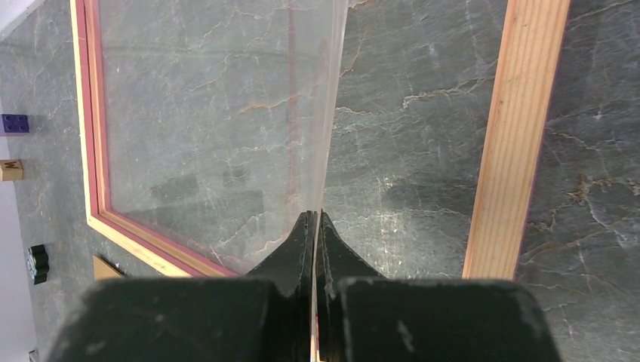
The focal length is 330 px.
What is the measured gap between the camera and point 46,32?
46.0cm

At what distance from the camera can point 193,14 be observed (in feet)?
0.82

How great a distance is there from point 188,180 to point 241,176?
0.07 metres

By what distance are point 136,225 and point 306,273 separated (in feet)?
1.09

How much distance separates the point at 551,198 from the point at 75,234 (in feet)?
1.92

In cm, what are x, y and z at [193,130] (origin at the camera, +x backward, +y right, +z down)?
(-27.0, -10.3, -4.3)

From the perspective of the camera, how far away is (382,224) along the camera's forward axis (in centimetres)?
17.5

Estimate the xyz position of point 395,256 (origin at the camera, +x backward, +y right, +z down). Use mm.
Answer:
(-173, 41, 39)

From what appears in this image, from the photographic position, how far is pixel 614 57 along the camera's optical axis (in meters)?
0.11

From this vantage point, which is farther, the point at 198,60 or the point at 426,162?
the point at 198,60

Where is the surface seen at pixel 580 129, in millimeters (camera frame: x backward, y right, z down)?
(-121, 99, -20)

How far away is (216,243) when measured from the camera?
268mm

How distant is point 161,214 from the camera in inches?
12.54

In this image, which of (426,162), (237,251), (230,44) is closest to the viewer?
(426,162)

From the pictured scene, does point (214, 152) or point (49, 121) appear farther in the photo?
point (49, 121)

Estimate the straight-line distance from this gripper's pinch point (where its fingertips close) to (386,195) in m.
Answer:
0.04

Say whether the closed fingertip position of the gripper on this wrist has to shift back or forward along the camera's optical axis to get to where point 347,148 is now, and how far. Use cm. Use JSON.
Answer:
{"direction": "forward", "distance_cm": 3.3}

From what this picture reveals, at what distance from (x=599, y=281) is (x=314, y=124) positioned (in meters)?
0.15

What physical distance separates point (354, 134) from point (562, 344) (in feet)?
0.43

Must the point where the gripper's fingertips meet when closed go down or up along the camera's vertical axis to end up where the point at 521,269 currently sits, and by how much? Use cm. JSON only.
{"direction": "down", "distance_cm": 2.1}

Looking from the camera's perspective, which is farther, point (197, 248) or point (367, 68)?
point (197, 248)

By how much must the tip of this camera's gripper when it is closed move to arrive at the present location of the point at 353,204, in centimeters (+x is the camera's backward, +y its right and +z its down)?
(-3.5, 2.1, -0.4)

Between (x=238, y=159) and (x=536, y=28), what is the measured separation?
0.619 feet

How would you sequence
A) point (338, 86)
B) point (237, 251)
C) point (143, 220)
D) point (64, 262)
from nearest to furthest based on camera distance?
point (338, 86) < point (237, 251) < point (143, 220) < point (64, 262)

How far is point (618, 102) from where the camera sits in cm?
11.5

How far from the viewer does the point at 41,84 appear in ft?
1.64

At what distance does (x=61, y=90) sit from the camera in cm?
45.1
